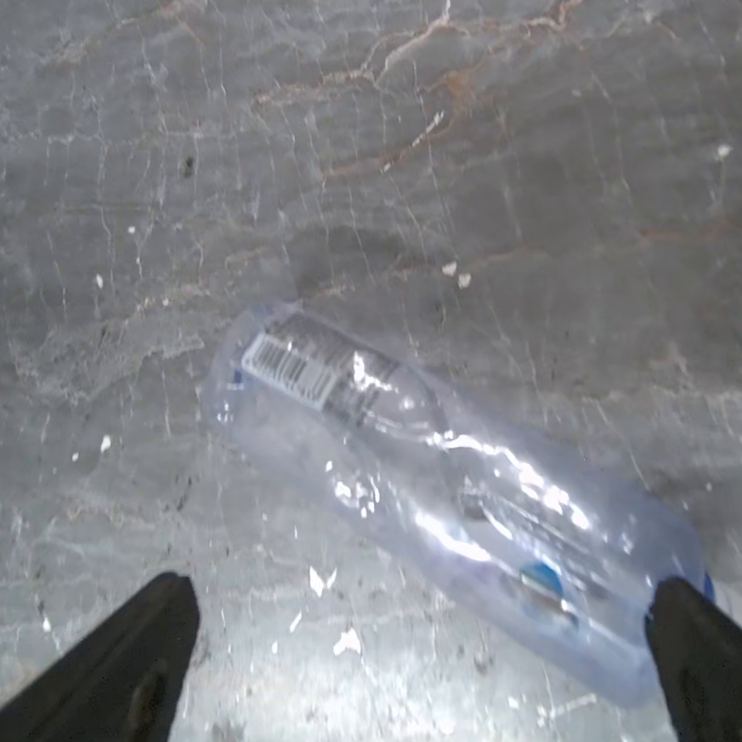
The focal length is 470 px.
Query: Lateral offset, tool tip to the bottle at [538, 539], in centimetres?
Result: Right 3.3 centimetres.
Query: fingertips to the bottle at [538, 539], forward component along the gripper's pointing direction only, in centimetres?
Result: About 2.9 centimetres.
